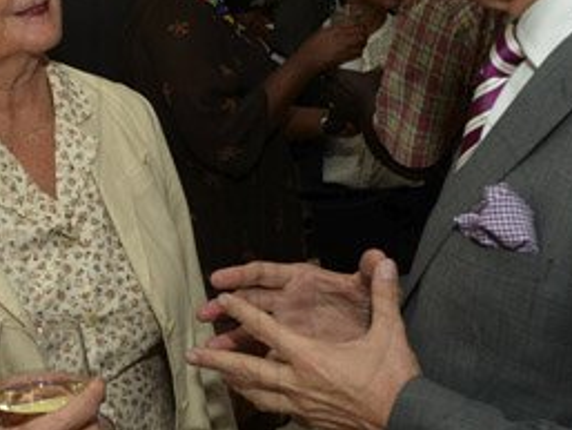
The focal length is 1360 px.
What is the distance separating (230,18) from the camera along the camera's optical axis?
3563 mm

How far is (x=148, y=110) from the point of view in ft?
8.39

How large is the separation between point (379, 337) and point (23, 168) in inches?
42.2

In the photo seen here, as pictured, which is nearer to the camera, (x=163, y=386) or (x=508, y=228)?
(x=508, y=228)

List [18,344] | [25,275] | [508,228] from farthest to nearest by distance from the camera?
1. [25,275]
2. [18,344]
3. [508,228]

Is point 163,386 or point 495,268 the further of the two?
point 163,386

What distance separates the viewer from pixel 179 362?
2.34 m

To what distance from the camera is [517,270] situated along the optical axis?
1.37 metres

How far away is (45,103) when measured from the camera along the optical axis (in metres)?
2.47

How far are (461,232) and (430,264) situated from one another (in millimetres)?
68

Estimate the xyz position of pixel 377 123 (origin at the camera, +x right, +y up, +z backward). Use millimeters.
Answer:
(212, 213, -3184)

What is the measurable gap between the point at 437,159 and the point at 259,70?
2.04 ft

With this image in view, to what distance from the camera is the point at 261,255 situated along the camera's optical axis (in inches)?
140

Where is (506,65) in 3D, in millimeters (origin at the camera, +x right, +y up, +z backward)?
(265, 180, -1646)

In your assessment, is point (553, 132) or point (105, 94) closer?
point (553, 132)

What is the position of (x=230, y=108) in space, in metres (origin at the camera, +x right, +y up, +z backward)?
(-0.14, 0.27, -3.41)

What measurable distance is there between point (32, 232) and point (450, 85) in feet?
3.84

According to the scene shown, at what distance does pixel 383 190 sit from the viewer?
13.6ft

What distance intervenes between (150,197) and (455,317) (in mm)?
1059

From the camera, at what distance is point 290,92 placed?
3.50 metres

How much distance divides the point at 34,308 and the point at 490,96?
909 millimetres

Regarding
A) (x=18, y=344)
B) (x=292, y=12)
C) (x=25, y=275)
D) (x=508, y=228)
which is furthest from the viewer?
(x=292, y=12)

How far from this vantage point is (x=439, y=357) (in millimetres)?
1472
